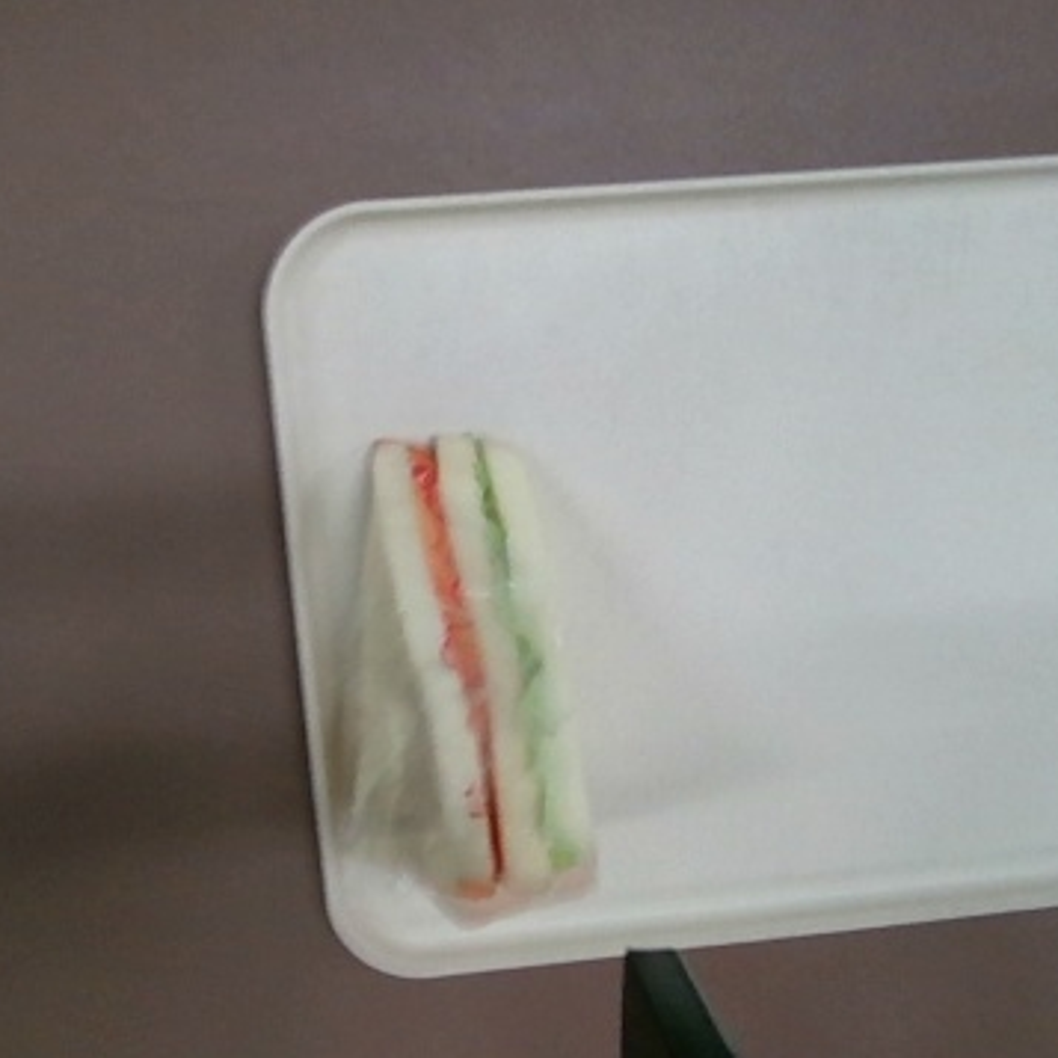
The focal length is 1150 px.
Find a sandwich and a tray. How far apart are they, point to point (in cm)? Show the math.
Sandwich: at (478, 677), depth ≈ 36.3 cm
Tray: at (917, 478), depth ≈ 39.8 cm
Offset across the image ≈ 16.7 cm
Depth offset = 39.8 − 36.3 = 3.5 cm
Total distance = √(offset across the image² + depth offset²) = √(16.7² + 3.5²) = 17.1 cm
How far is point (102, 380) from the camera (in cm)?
37.2
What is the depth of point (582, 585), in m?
0.397
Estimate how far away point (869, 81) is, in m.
0.369
